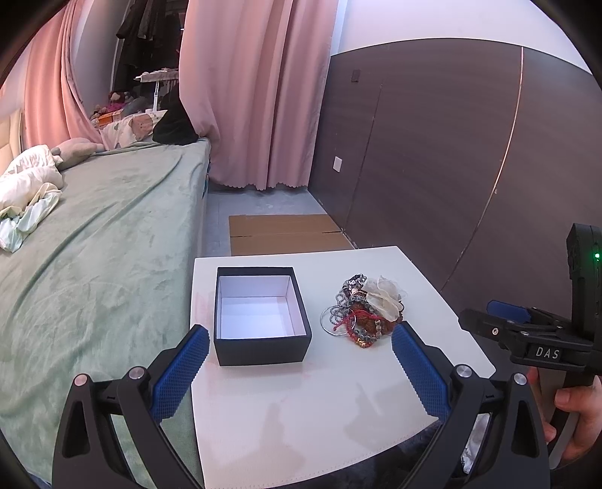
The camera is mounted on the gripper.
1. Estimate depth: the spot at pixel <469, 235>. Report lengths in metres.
0.63 metres
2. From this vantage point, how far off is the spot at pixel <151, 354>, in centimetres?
23 centimetres
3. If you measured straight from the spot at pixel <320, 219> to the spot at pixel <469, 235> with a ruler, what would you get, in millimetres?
1042 millimetres
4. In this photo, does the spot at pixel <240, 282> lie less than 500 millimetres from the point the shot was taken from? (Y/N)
Y
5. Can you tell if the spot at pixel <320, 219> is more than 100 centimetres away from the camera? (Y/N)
Y
